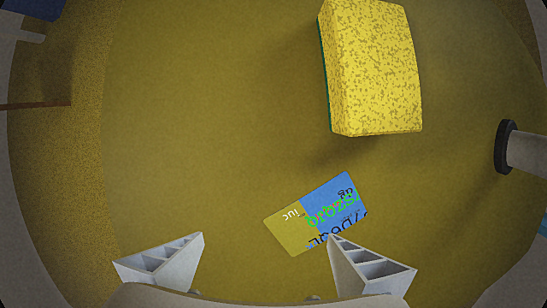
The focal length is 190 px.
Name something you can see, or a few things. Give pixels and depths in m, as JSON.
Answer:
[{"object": "sponge", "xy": [368, 68], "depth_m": 0.103}, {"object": "card", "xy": [317, 215], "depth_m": 0.164}]

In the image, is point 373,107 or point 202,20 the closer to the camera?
point 373,107

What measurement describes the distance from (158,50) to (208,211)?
157 mm

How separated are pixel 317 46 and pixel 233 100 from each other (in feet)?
0.268

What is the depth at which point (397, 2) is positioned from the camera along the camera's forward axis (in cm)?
12.4

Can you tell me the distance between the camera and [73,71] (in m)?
0.758

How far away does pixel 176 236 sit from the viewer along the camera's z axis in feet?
0.564

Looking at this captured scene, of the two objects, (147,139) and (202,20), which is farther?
(147,139)

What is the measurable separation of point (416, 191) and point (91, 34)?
1744 millimetres

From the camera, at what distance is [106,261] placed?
1056 mm

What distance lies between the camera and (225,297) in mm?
189

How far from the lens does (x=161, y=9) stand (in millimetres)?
128

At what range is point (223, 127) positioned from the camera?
5.94 inches

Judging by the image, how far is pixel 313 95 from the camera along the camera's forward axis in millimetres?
145

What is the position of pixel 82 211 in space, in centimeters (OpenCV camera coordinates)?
(-155.9, 47.1, 96.5)

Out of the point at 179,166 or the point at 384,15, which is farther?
the point at 179,166

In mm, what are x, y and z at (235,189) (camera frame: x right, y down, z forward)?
(-32, 30, 161)

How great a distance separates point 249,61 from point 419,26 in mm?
181
